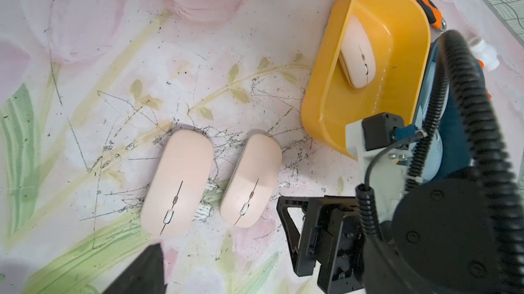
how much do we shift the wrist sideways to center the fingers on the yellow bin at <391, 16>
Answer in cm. right by 20 centimetres
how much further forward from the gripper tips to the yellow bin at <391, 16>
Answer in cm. 38 centimetres
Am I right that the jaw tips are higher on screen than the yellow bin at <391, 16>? no
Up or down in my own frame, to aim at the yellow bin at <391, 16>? up
